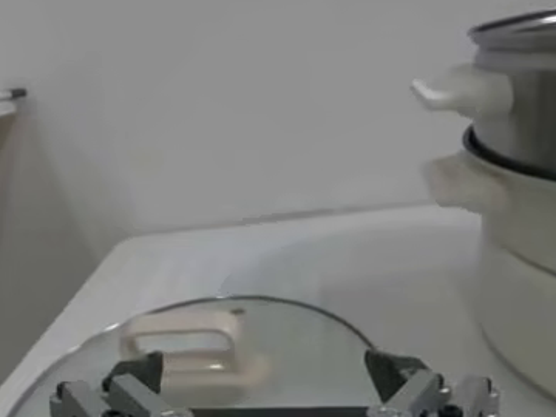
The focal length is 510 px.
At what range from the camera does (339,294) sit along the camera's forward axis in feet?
1.582

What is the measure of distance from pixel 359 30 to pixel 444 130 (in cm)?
16.1

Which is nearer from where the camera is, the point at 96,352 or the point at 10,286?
the point at 96,352

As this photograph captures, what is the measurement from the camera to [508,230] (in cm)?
32.0

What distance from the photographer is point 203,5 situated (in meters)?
0.612

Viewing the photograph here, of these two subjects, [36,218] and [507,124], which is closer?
[507,124]

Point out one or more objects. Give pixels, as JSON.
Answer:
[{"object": "glass lid", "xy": [206, 357]}]

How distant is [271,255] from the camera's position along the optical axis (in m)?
0.585

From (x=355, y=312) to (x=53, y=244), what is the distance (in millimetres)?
473

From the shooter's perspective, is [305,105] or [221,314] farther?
[305,105]

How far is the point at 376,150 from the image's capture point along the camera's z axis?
0.659 meters

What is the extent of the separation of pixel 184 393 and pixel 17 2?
1.759 feet

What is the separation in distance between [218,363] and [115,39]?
1.494 feet

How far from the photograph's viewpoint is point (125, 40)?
2.056 feet

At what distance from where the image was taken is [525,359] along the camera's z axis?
0.325m

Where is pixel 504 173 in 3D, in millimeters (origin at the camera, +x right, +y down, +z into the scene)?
(129, -19, 302)

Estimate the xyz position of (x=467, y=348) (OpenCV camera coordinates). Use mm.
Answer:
(141, 105, 383)

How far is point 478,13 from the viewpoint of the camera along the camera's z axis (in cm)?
60.7
